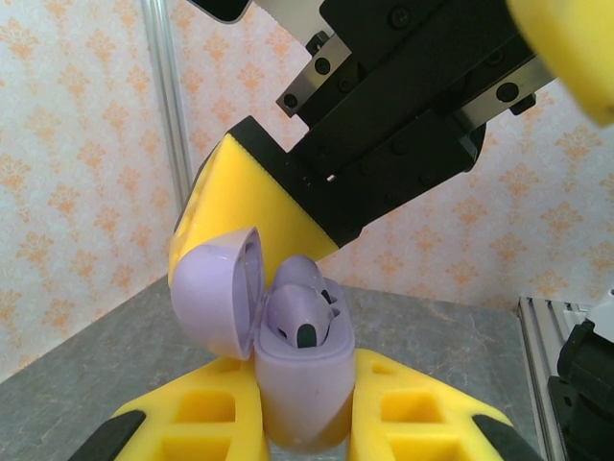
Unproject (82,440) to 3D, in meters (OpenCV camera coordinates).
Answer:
(-0.265, 0.251, 0.450)

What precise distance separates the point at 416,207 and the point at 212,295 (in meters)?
0.683

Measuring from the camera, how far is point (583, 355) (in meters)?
0.361

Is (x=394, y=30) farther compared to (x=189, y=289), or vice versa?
(x=394, y=30)

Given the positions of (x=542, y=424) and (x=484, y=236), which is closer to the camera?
(x=542, y=424)

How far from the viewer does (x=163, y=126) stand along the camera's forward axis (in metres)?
0.831

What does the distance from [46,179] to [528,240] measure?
32.26 inches

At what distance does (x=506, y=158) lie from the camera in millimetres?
622

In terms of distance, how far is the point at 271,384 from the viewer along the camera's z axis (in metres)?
0.068

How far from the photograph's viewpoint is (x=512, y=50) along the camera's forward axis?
107 mm

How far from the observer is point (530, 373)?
51.8 cm

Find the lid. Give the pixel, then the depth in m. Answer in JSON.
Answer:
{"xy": [216, 293], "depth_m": 0.067}

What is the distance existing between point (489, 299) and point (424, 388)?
73.4 cm

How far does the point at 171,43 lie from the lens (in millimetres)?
781

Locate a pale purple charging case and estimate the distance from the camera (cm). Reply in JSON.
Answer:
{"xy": [302, 384], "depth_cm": 6.6}

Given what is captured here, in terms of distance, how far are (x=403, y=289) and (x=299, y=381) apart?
2.448 ft

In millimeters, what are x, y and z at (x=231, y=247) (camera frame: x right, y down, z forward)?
(-14, 3, 76)

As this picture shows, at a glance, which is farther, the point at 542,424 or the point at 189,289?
the point at 542,424

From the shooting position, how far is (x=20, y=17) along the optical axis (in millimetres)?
555
